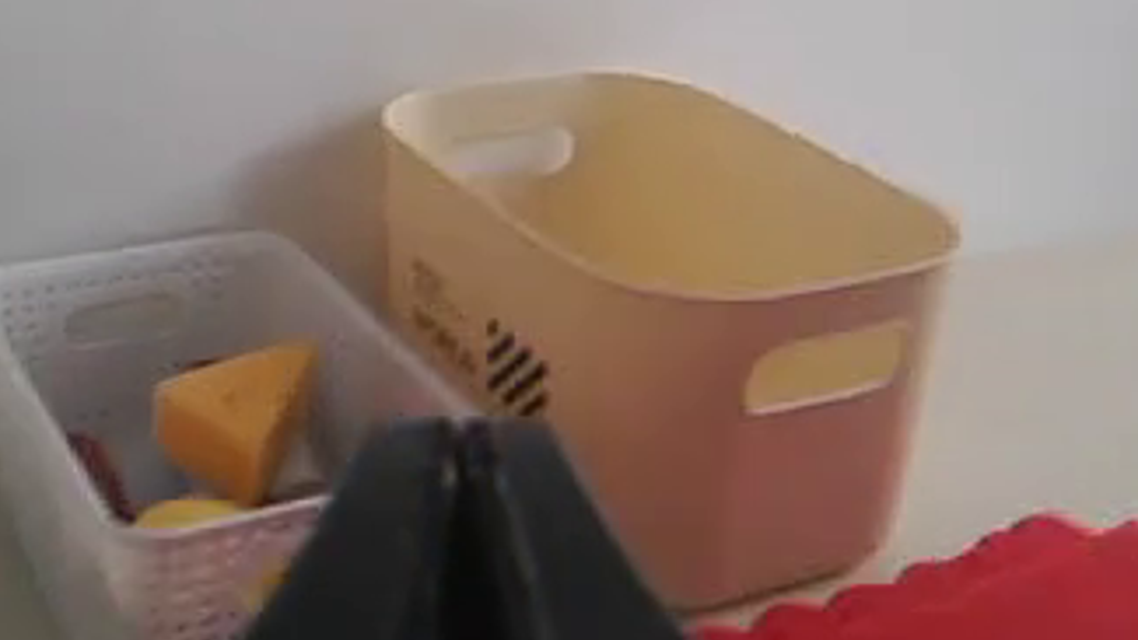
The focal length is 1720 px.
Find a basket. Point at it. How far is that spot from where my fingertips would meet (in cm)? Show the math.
Where the fingertips would meet: pixel (476, 545), depth ~ 12.0 cm
Basket: pixel (681, 218), depth ~ 84.8 cm
Ahead = object depth - fingertip depth = 84.8 - 12.0 = 72.8 cm
Right of the fingertips ~ 11.1 cm
Down from the fingertips ~ 3.3 cm
Straight-line distance = sqrt(ahead**2 + right**2 + down**2) = sqrt(72.8**2 + 11.1**2 + 3.3**2) = 73.7 cm
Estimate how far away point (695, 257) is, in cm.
83.7
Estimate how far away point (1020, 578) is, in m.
0.688
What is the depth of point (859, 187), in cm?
74.7
